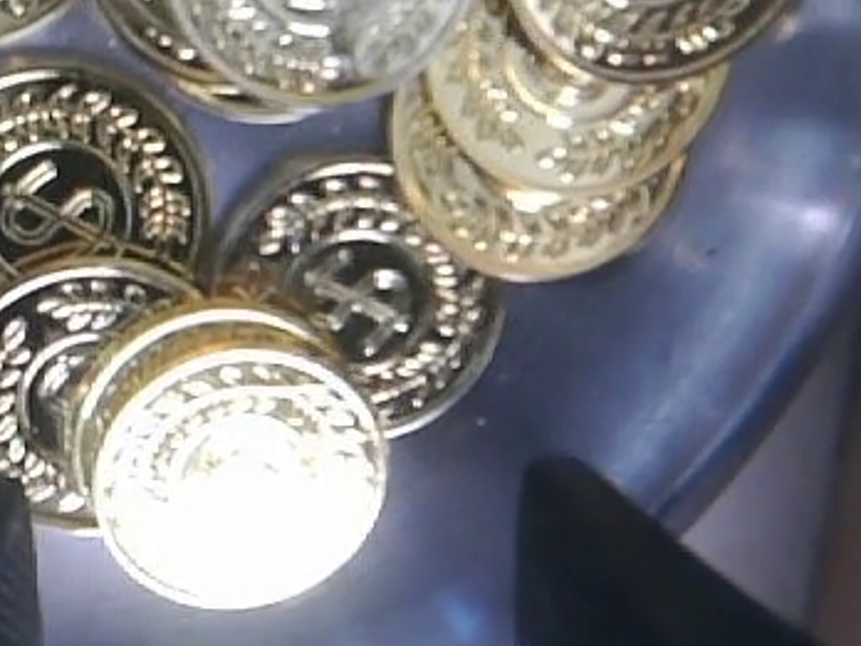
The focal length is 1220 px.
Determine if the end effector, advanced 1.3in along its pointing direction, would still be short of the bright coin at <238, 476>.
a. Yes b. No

b

